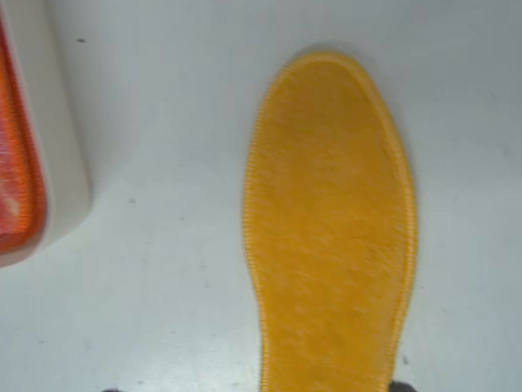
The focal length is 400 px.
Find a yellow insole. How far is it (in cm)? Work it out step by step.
Position in the image: (328, 213)
Edges: (254, 284), (411, 284)
Apparent size = 411 − 254 = 157 px
Physical size ≈ 7.0 cm
Distance = focal length × physical size ÷ apparent size = 400 × 7.0 ÷ 157 = 17.8 cm
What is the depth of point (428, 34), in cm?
17.7
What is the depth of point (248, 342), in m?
0.202
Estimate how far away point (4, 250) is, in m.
0.214
